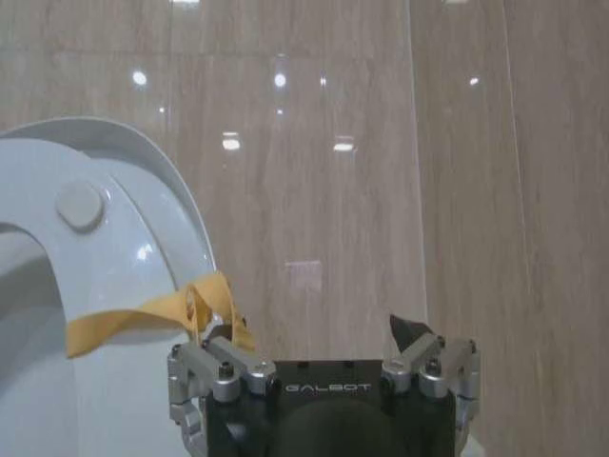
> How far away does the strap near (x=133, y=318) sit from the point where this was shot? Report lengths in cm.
approximately 19.5 centimetres
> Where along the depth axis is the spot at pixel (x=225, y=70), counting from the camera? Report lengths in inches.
approximately 24.7 inches
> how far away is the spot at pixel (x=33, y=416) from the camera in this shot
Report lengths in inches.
approximately 10.5 inches
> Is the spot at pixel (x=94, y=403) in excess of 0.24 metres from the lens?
nope
